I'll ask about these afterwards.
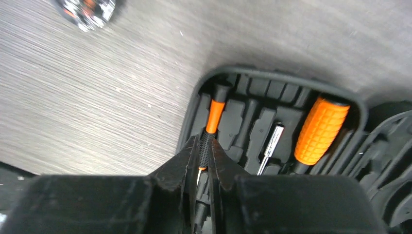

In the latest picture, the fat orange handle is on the right.
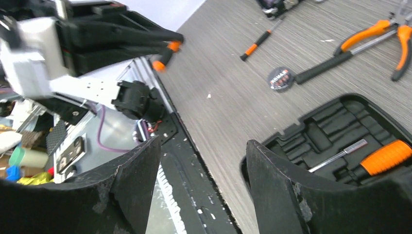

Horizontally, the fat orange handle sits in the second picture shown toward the right.
